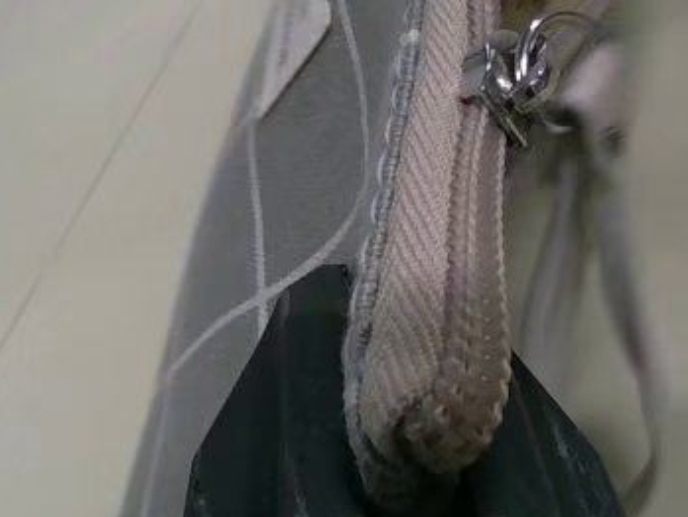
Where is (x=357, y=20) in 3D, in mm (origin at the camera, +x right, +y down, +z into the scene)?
(2, -42, 136)

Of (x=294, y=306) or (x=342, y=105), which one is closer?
(x=294, y=306)

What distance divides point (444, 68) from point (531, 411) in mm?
35

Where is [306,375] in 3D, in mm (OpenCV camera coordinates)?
(-3, 10, 68)

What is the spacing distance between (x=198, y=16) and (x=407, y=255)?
28.9cm

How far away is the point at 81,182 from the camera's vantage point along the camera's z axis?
0.289 metres

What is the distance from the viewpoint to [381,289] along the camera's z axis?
68 mm

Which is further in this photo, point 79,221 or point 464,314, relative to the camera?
point 79,221

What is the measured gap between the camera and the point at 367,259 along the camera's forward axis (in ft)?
0.232

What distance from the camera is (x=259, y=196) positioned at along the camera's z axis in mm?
142

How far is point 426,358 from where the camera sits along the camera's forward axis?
6.3cm

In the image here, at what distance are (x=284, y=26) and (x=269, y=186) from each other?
1.73 inches

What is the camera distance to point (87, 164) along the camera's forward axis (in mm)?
296

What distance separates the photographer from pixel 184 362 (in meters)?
0.150

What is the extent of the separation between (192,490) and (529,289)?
0.078 m

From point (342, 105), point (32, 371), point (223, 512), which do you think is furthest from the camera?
point (32, 371)

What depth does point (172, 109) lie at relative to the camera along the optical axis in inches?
11.19

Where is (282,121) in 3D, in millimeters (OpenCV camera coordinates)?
(-12, -26, 146)

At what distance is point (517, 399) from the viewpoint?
0.068m

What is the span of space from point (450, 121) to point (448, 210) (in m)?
0.011

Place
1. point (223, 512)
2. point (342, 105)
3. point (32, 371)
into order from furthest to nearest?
point (32, 371)
point (342, 105)
point (223, 512)

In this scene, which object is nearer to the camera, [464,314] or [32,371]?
[464,314]
